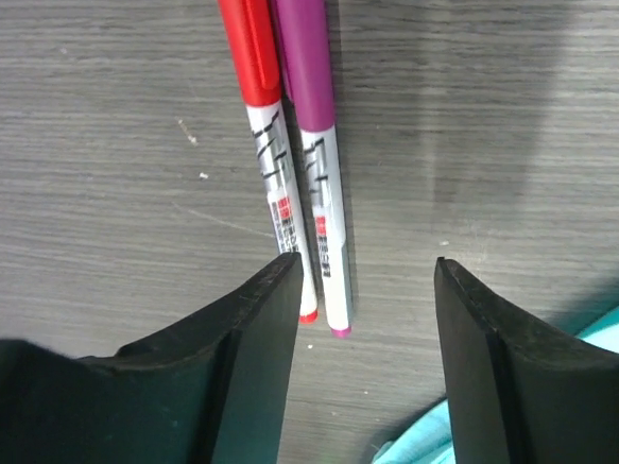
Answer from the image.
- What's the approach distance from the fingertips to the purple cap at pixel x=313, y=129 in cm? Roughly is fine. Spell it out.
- Two centimetres.
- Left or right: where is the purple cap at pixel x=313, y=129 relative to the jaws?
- Left.
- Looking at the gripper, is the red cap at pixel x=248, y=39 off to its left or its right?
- Left.
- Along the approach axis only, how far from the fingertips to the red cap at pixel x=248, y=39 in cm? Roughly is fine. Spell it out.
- Two centimetres.
